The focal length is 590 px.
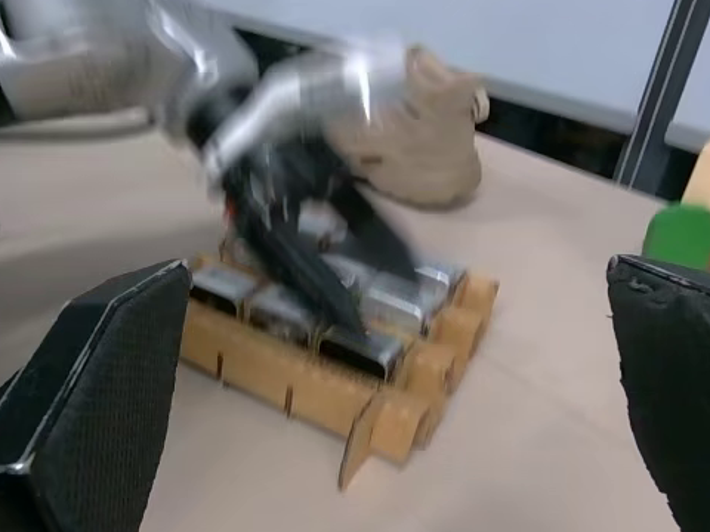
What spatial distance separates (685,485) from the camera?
0.08 m

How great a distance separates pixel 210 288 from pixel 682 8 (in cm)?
77.0

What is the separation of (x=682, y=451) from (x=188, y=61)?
27.5cm

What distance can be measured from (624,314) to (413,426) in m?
0.21

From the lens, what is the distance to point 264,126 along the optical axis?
0.914 feet

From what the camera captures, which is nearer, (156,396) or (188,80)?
(156,396)

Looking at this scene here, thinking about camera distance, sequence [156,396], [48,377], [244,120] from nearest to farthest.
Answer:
[48,377]
[156,396]
[244,120]

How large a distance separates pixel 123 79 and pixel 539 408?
29.5cm

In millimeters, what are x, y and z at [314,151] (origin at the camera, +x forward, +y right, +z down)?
(297, -21, -59)

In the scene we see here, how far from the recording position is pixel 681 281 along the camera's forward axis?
0.267ft

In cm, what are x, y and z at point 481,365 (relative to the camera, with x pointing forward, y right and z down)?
(38.5, 8.2, 6.4)

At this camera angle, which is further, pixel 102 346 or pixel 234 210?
pixel 234 210

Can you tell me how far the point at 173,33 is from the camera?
0.28 meters

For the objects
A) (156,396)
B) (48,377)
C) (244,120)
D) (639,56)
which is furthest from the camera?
(639,56)

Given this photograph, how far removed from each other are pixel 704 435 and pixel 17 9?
0.980 ft

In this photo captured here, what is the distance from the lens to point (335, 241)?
36.7cm

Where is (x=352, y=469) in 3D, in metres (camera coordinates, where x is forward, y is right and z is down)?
(0.293, -0.001, 0.100)

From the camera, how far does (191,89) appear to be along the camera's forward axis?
289 mm

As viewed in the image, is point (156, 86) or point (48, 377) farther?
point (156, 86)

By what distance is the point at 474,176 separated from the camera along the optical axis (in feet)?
1.81

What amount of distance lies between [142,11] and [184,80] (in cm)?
3.9

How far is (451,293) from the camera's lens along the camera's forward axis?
0.37 m

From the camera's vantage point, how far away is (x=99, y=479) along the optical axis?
0.07 metres
